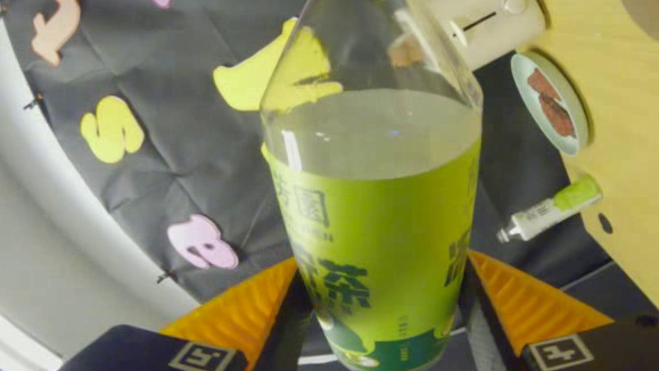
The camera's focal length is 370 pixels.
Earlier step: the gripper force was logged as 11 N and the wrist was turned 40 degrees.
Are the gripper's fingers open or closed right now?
They are held apart, with the bottle between them.
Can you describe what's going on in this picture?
A gripper with orange fingers is around a clear bottle with a green label, which is partly filled with pale liquid. Behind it, yellow, pink and orange cut-out shapes lie on a dark sheet. On the right are a white and green tube, a pale oval dish with something reddish-brown on it, and a light yellow surface.
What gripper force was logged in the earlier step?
The logged gripper force was 11 N.
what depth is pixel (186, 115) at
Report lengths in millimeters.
Approx. 912 mm
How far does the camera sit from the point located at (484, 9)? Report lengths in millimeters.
Approx. 363 mm
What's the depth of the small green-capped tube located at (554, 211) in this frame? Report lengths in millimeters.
Approx. 569 mm
